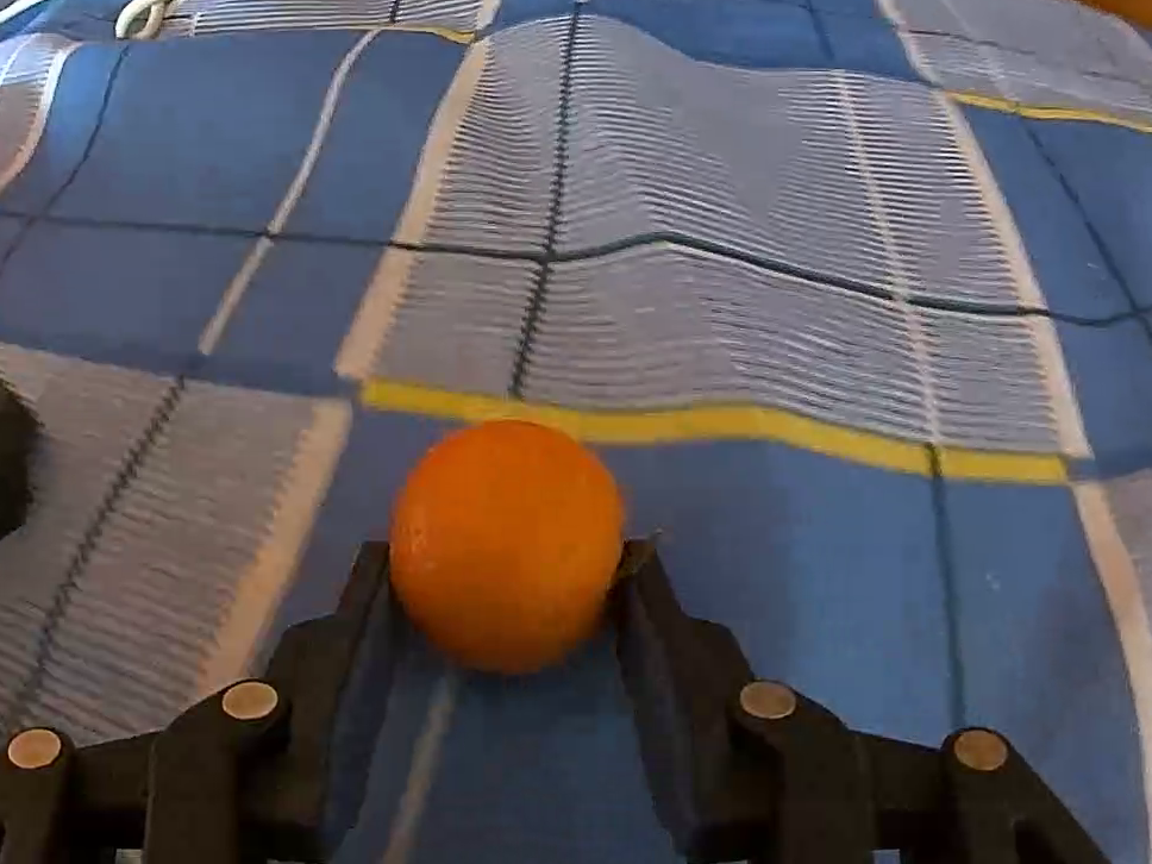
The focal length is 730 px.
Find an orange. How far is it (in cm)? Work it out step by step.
Location: (505, 531)
Edges: (465, 663), (541, 426)
Span in pixels = sqrt((541 - 465)^2 + (663 - 426)^2) = 249 px
True span: about 3.8 cm
Depth = focal length * true span / span in pixels = 730 * 3.8 / 249 = 11.1 cm
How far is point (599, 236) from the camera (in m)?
0.181
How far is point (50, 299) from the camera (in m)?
0.183
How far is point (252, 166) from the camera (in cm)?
21.1
